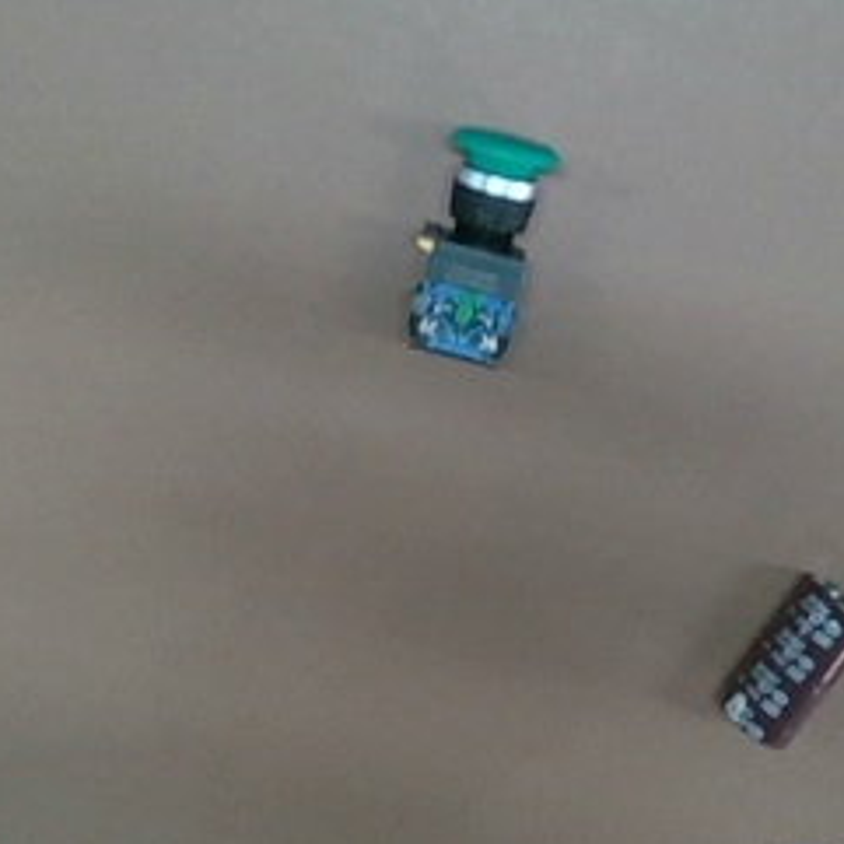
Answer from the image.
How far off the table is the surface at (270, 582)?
0.0cm
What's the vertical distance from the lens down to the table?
49.1cm
